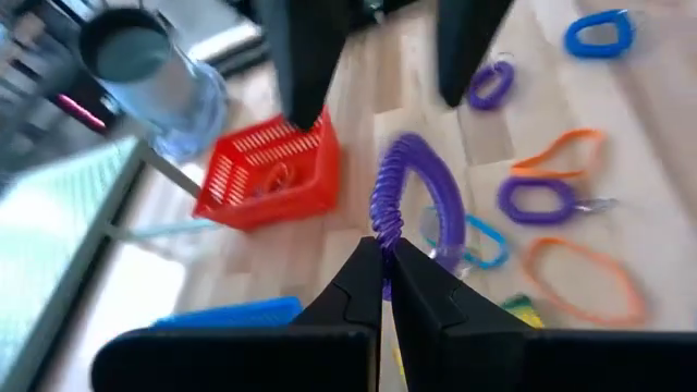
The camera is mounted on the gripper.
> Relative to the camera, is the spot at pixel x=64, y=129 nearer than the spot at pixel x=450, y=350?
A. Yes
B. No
B. No
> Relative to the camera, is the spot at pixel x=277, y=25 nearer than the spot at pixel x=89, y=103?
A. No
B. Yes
B. Yes
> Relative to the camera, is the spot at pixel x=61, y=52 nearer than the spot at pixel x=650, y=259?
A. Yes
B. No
B. No
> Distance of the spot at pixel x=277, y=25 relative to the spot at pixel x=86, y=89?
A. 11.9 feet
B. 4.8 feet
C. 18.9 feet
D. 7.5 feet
A. 11.9 feet
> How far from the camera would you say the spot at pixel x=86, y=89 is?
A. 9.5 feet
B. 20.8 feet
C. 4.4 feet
A. 9.5 feet
